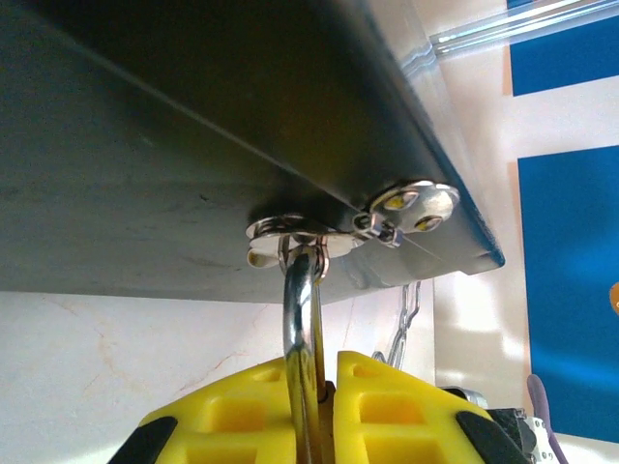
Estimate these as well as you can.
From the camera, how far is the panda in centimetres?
not in the image

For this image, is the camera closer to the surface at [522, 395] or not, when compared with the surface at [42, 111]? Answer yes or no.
no

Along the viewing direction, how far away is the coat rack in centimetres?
coat rack not visible

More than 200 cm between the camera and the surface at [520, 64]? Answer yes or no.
no

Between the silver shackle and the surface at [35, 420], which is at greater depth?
the surface at [35, 420]

